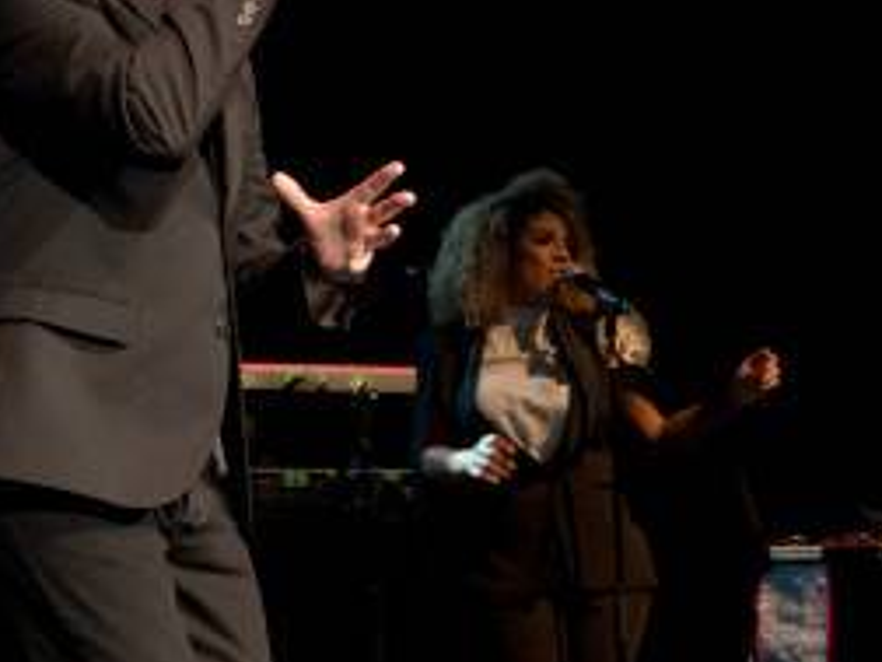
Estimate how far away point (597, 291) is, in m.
5.301
